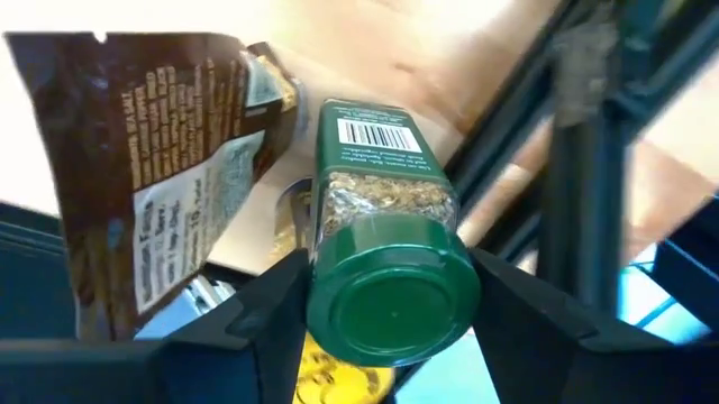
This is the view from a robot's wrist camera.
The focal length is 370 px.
If the robot was trying to centre the brown packet at <169, 168>, did its aim overshoot to the right?
(A) yes
(B) no
Answer: (A)
Which is nearer the left edge of the frame, the brown packet at <169, 168> or the green lid?
(A) the brown packet
(B) the green lid
Answer: (A)
